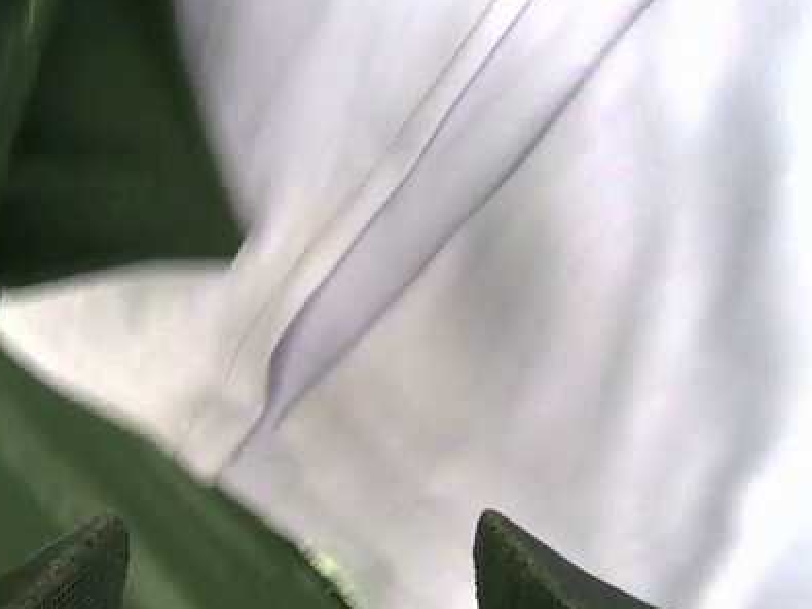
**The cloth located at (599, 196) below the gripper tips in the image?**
No.

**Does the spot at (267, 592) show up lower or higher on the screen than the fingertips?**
Lower.

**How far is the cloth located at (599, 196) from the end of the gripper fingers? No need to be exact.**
0.11 m.

